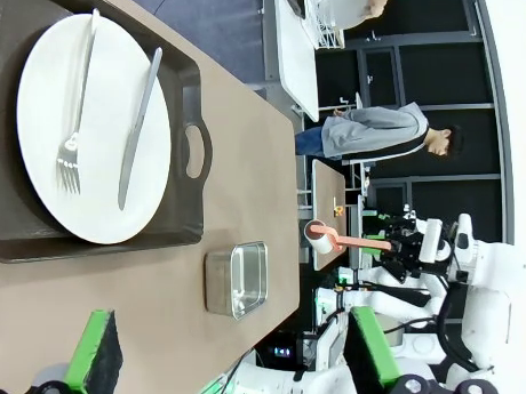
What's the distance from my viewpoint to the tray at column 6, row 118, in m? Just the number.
0.32

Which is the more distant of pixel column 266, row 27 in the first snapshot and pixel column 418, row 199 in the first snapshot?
pixel column 418, row 199 in the first snapshot

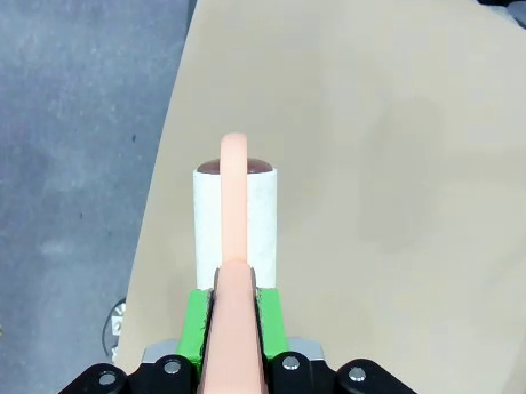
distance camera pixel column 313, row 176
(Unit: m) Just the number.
0.39

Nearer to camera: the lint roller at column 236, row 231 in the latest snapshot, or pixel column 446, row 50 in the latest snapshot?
lint roller at column 236, row 231 in the latest snapshot

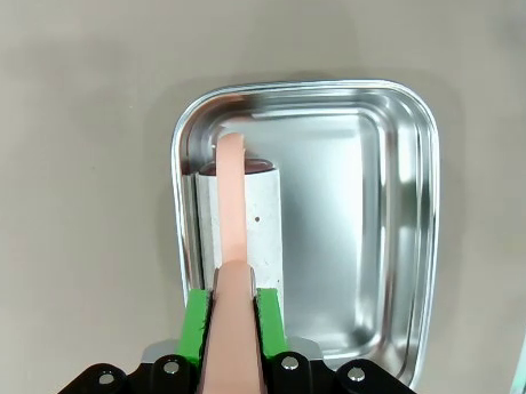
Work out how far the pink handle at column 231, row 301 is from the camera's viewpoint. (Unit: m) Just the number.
0.14

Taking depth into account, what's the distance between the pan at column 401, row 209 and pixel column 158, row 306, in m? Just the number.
0.17

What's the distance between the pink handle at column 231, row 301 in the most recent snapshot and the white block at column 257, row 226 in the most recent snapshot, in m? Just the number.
0.07

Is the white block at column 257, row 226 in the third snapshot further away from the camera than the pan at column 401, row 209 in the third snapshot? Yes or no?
no

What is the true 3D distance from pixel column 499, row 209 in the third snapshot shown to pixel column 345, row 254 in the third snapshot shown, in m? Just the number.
0.11

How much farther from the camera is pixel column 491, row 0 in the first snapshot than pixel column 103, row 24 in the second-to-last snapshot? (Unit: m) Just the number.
2.45

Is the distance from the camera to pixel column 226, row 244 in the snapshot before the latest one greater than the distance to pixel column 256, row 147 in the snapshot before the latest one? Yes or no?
no

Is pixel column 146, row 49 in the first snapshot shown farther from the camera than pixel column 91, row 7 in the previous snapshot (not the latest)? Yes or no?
no

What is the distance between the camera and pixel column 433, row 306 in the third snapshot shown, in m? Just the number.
0.27

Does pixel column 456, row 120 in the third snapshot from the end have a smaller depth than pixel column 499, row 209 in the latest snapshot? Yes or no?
no

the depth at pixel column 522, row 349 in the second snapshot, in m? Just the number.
0.43

